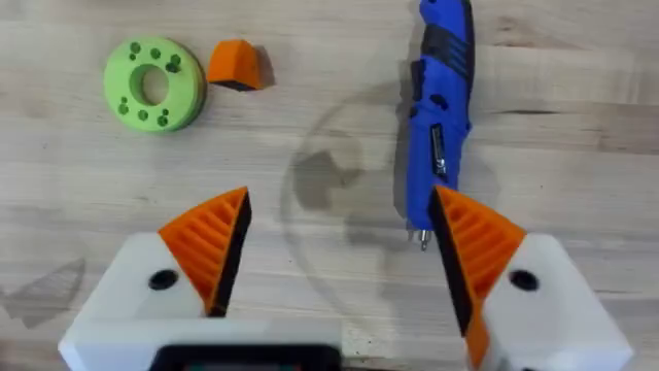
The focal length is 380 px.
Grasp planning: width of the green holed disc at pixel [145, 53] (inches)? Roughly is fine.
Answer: 4 inches.
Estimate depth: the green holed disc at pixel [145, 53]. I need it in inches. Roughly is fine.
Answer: 13 inches.
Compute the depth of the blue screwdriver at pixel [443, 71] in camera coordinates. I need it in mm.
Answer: 318 millimetres.
